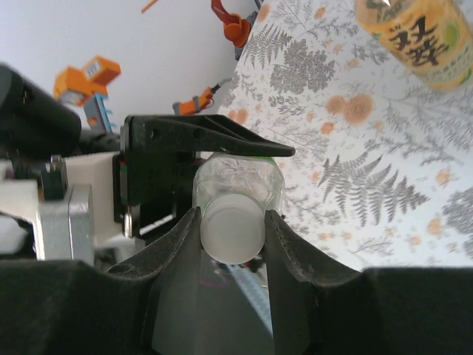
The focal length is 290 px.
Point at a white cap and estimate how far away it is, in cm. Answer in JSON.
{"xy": [232, 225], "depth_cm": 14.0}
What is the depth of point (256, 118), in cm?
61.7
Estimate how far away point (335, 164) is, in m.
0.451
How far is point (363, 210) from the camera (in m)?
0.405
